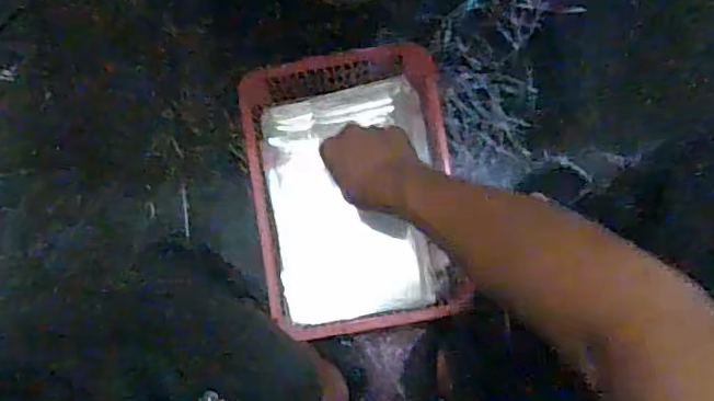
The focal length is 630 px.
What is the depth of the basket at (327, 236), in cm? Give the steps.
Endpoints: (330, 53), (378, 329)
Physical size: about 29.4 cm
Apparent size = sqrt((378 - 330)^2 + (329 - 53)^2) = 280 px
Distance = focal length * physical size / apparent size = 630 * 29.4 / 280 = 66.2 cm
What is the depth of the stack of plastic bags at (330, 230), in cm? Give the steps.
Endpoints: (333, 91), (370, 316)
Physical size: about 23.4 cm
Apparent size = sqrt((370 - 333)^2 + (316 - 91)^2) = 228 px
Distance = focal length * physical size / apparent size = 630 * 23.4 / 228 = 64.7 cm
